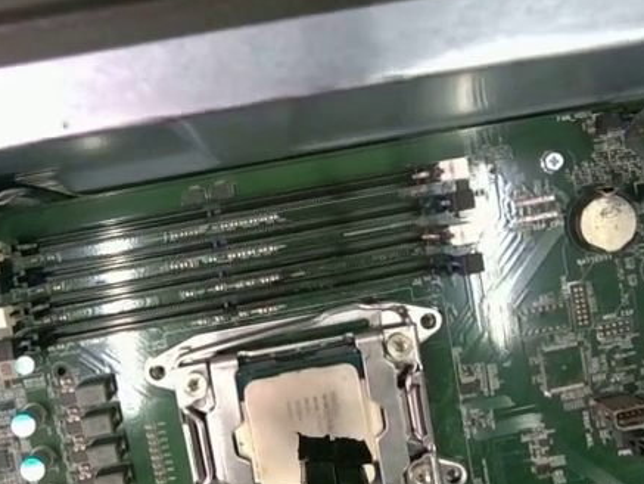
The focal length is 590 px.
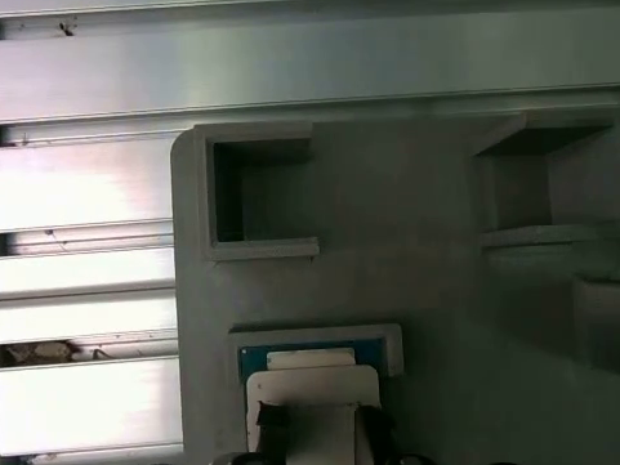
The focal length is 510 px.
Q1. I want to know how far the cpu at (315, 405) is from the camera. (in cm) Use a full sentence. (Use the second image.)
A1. Relative to the camera, the cpu at (315, 405) sits at a depth of 16.3 centimeters.

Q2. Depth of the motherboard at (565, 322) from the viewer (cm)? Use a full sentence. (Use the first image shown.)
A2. The motherboard at (565, 322) appears at a camera distance of 21.3 centimeters.

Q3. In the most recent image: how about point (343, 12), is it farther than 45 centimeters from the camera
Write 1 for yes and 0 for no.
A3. 0

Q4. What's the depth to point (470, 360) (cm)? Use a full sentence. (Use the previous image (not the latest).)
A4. The estimated depth of point (470, 360) from the camera is 21.0 centimeters.

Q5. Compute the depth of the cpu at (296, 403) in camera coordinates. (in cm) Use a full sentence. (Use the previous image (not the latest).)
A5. The depth of the cpu at (296, 403) is 19.7 centimeters.

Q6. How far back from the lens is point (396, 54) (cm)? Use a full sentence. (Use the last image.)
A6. Looking through the camera, point (396, 54) is about 19.2 centimeters away.

